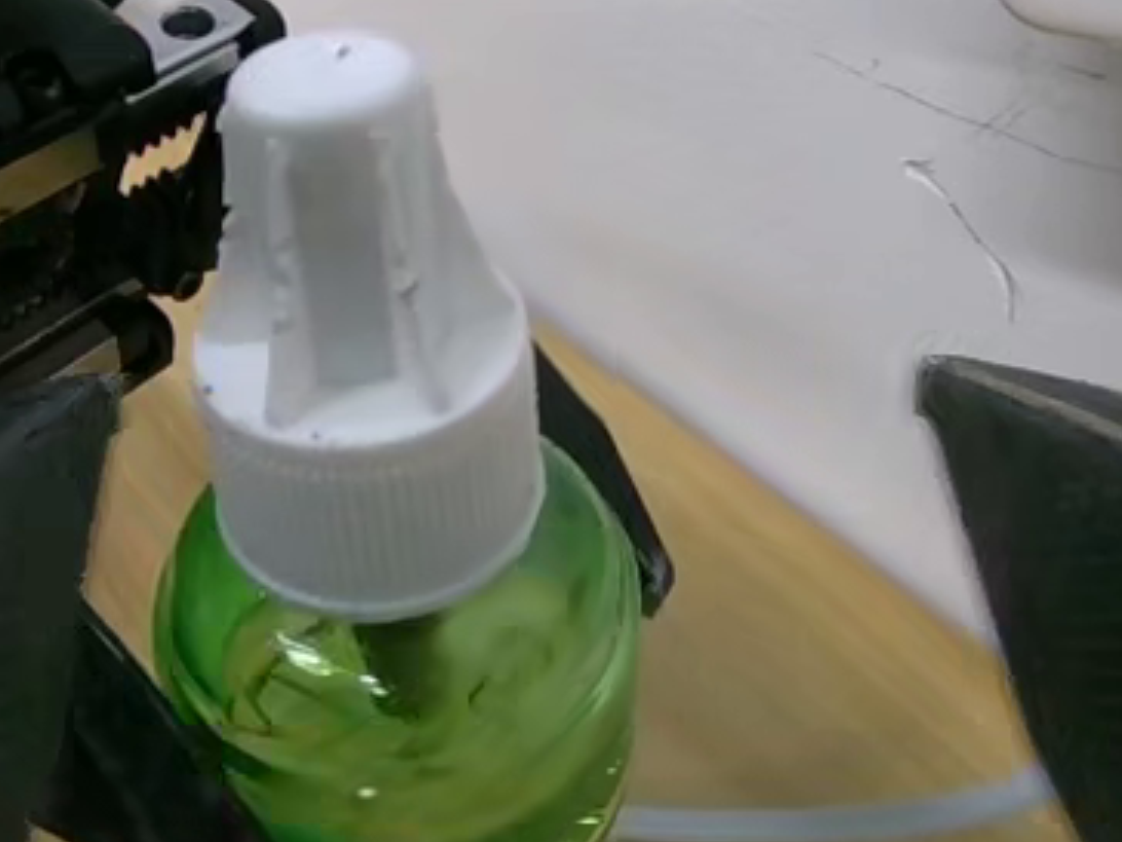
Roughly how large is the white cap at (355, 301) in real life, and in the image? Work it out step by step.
Real size ≈ 4.5 cm
Edge pixels: (321, 38), (398, 618)
Size in the image = √((398 - 321)² + (618 - 38)²) = 585 px
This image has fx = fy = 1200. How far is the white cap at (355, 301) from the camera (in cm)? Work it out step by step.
Distance = focal length × real size / size in the image = 1200 × 4.5 / 585 = 9.2 cm
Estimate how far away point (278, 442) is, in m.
0.086
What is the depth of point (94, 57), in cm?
12.6
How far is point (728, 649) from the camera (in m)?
0.308
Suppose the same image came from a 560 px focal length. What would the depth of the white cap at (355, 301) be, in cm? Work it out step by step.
Distance = focal length × real size / size in the image = 560 × 4.5 / 585 = 4.3 cm
